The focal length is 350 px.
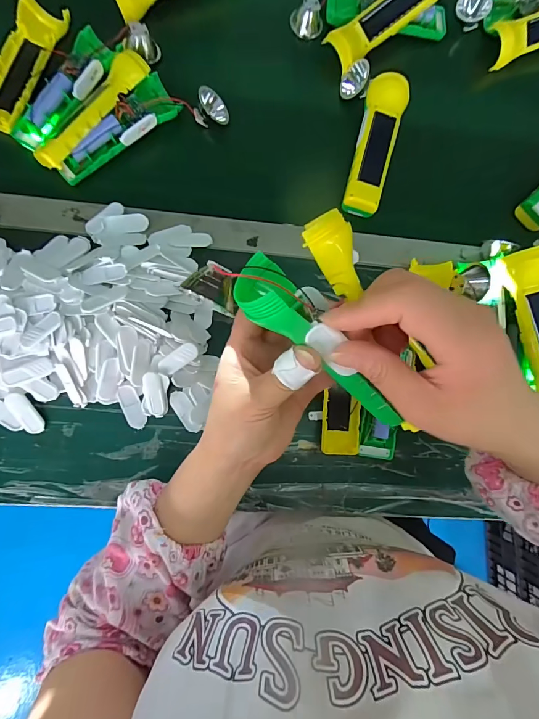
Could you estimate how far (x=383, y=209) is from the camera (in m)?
0.535

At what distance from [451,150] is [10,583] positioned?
208.6 cm

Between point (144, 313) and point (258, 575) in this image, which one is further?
point (144, 313)

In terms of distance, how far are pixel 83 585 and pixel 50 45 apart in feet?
1.995

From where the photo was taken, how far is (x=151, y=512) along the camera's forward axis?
277mm

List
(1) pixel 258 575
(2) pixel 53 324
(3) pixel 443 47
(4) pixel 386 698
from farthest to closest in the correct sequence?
(3) pixel 443 47 → (2) pixel 53 324 → (1) pixel 258 575 → (4) pixel 386 698

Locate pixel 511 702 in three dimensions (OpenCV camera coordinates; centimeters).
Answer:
(11.9, 16.8, 17.3)

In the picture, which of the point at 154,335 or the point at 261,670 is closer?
the point at 261,670

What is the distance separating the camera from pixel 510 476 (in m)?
0.259

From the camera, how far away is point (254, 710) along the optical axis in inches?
7.16

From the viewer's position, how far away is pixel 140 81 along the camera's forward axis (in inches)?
16.52

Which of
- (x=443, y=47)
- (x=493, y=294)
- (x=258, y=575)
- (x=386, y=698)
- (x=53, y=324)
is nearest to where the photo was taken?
(x=386, y=698)

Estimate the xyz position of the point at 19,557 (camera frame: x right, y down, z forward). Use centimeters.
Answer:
(-105.1, 83.4, 148.2)

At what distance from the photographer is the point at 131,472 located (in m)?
0.382

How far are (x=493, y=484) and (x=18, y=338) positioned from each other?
0.449 meters

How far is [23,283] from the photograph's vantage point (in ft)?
1.214

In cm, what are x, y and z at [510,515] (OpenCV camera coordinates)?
(17.8, 11.5, 26.0)

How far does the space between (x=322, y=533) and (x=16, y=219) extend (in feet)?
1.570

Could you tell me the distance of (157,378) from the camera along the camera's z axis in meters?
0.378

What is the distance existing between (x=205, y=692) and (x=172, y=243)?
0.388m

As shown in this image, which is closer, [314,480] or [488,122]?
[314,480]

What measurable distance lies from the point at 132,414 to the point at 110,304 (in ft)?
0.390

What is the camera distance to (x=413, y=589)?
0.235 meters
